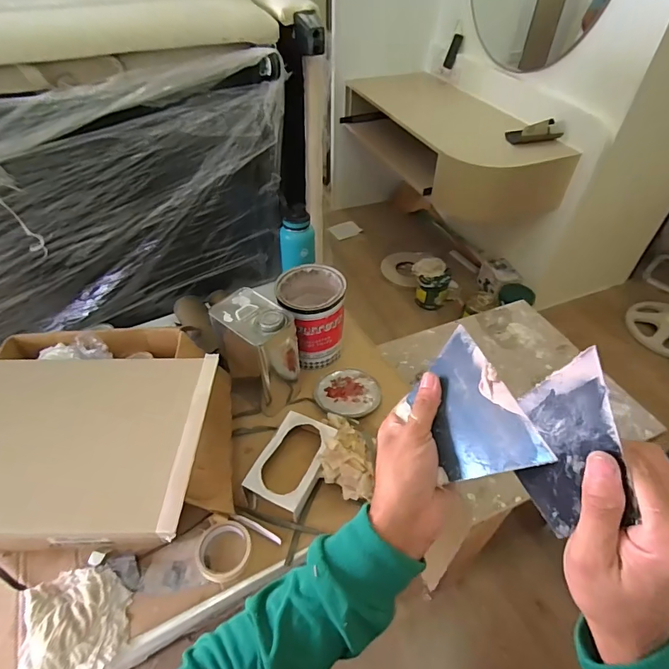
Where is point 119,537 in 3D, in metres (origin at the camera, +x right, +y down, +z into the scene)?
(-0.386, 0.366, 0.761)

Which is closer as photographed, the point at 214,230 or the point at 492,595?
the point at 214,230

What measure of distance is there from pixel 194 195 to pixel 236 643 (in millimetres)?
903

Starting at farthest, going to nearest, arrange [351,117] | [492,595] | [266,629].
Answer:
[351,117] → [492,595] → [266,629]

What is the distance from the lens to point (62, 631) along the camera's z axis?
2.139 ft

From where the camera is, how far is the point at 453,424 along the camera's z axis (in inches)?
14.71

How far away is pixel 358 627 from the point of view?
12.95 inches

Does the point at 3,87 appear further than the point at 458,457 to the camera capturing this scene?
Yes

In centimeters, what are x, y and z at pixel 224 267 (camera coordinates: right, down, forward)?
(-30.5, -18.6, 117.5)

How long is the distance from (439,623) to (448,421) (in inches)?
52.10

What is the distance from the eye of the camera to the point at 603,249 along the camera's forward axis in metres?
2.308

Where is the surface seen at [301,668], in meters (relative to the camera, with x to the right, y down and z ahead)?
(-0.026, 0.266, 0.336)

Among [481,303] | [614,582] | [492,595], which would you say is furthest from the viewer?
[481,303]

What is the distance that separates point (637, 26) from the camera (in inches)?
59.50

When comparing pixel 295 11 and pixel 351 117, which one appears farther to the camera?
pixel 351 117

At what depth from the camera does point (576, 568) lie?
265mm

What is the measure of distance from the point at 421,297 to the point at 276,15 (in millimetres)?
1619

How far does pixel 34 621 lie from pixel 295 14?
1180mm

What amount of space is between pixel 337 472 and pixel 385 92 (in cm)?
233.5

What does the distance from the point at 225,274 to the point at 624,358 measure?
2.045 m

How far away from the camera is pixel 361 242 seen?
2799mm

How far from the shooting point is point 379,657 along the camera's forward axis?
4.108 feet

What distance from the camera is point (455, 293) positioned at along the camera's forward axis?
2394mm
